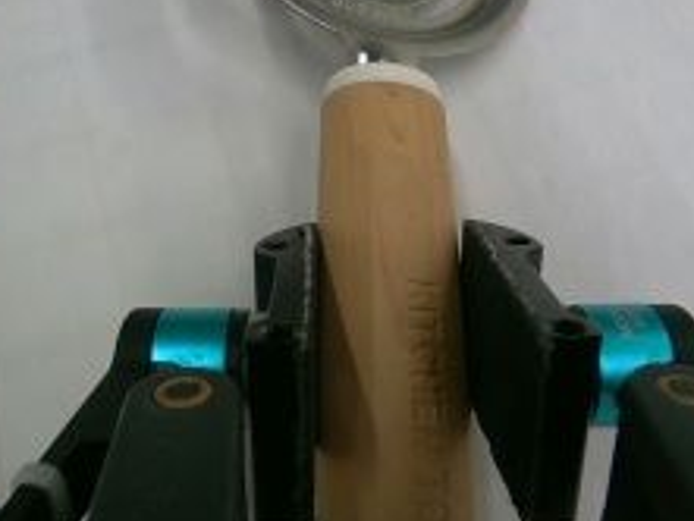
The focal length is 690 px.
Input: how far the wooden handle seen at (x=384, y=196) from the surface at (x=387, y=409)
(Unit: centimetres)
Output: Roughly 2.8 centimetres
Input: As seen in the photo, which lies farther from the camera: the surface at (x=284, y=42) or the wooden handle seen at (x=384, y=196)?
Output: The surface at (x=284, y=42)
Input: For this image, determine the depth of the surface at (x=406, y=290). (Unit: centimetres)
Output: Roughly 8.7 centimetres
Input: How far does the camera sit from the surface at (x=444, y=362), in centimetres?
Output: Roughly 8.5 centimetres
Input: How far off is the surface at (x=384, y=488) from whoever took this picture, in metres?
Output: Roughly 0.078 metres
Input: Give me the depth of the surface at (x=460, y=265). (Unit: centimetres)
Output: Roughly 9.3 centimetres
